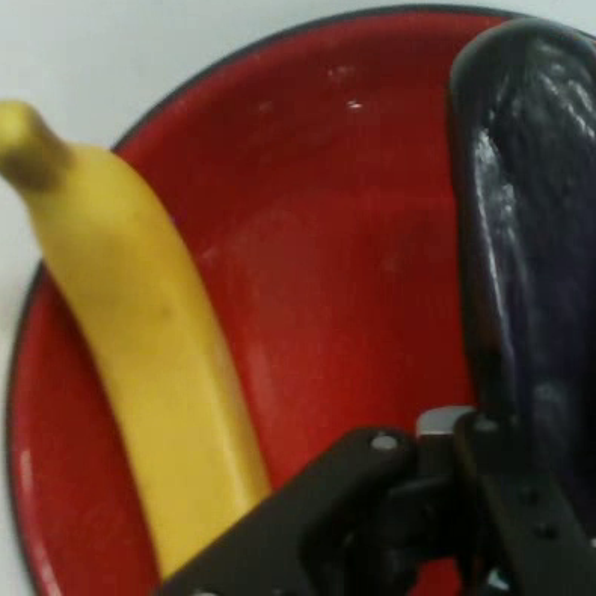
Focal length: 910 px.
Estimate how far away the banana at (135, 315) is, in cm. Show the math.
Real size ≈ 3.5 cm
Edge pixels: (85, 337), (204, 286)
Apparent size = √((204 − 85)² + (337 − 286)²) = 129 px
Distance from the camera = focal length × real size / apparent size = 910 × 3.5 / 129 = 24.7 cm
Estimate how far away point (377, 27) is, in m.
0.28
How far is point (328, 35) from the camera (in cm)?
28.2
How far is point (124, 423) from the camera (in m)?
0.26
